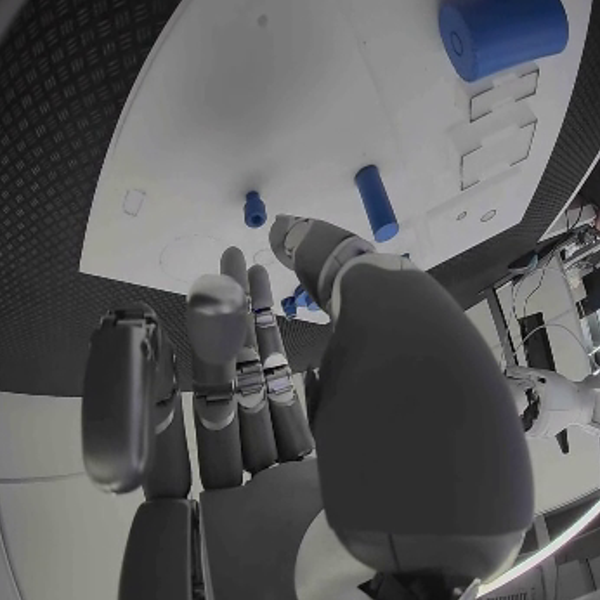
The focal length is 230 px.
What's the distance from my viewpoint to the upright peg at <375, 202>? No need to be exact.
It's about 13 cm away.
What's the distance from my viewpoint to the spot at pixel <456, 117>? No need to be exact.
It's about 12 cm away.
What's the distance from my viewpoint to the spot at pixel <176, 110>? No need to be exact.
It's about 9 cm away.
What's the distance from my viewpoint to the tiny peg at <255, 210>? No need to be exact.
It's about 14 cm away.
What's the distance from my viewpoint to the spot at pixel <217, 172>? No need to be exact.
It's about 13 cm away.
